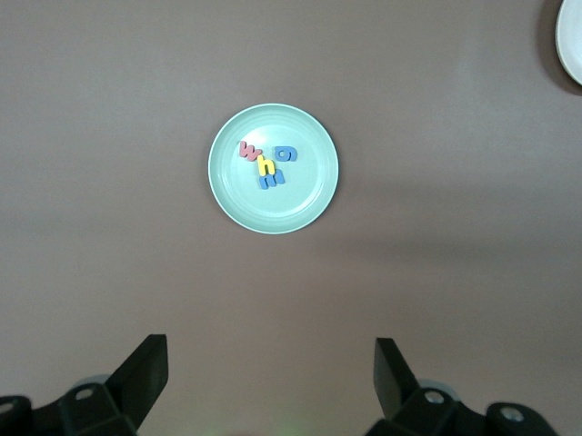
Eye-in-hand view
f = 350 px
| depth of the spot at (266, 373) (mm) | 647 |
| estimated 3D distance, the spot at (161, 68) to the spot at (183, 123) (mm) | 85 |
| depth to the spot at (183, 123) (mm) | 548 |
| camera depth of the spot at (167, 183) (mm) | 568 |
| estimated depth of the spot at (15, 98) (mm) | 539 |
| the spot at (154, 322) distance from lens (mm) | 623 |
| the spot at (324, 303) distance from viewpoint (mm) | 617 |
